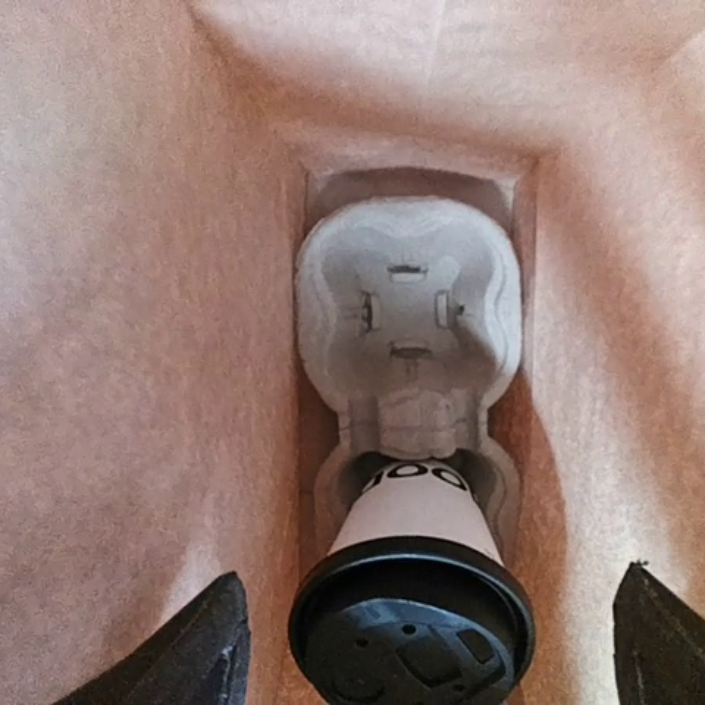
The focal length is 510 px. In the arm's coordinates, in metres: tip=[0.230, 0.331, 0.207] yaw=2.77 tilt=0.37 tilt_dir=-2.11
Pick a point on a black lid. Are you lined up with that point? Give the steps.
Black lid: pixel (404, 620)
Spot straight below the gripper: (409, 433)
Offset right in the picture ~ -0.006 m
Offset up in the picture ~ -0.034 m
Picture right, in the arm's axes = (cos(yaw), sin(yaw)) = (cos(2.77), sin(2.77)) = (-0.932, 0.363)
Picture up, in the arm's axes = (-sin(yaw), cos(yaw)) = (-0.363, -0.932)
Move = offset right * picture right + offset up * picture up = -0.006 * (-0.932, 0.363) + (-0.034) * (-0.363, -0.932) = (0.018, 0.030) m
New position = tip + move = (0.230, 0.331) + (0.018, 0.030) = (0.248, 0.361) m
Distance to move = sqrt(0.018**2 + 0.030**2) = 0.035 m
Lined up (within 0.02 m)? 0.035 >= 0.02, so no
